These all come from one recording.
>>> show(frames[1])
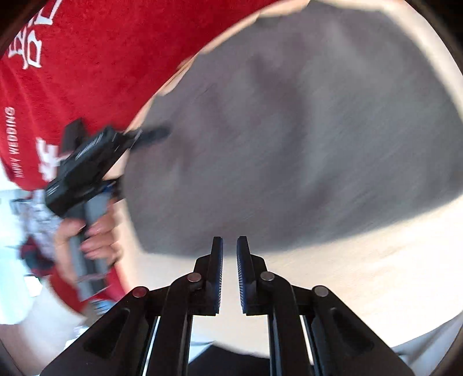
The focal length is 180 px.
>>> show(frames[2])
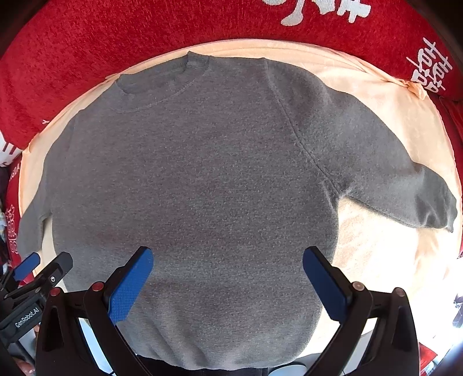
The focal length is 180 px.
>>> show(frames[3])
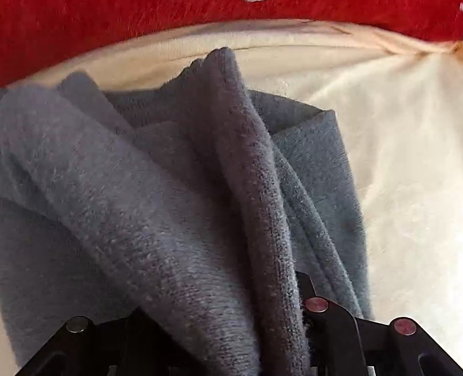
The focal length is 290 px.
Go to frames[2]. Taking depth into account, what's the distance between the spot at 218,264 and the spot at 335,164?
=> 17.4 cm
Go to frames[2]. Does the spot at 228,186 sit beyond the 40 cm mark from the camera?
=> no
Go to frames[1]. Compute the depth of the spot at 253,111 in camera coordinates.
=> 18.9 cm
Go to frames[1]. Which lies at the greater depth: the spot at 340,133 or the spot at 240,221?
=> the spot at 240,221
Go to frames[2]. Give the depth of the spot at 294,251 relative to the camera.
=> 17.4 cm
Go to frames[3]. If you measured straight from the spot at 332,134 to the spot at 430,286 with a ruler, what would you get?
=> 16.4 cm
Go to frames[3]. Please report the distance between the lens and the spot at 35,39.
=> 14.0 cm
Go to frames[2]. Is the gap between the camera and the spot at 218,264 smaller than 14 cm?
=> no
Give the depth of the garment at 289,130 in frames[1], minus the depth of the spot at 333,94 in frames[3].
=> -5.1 cm
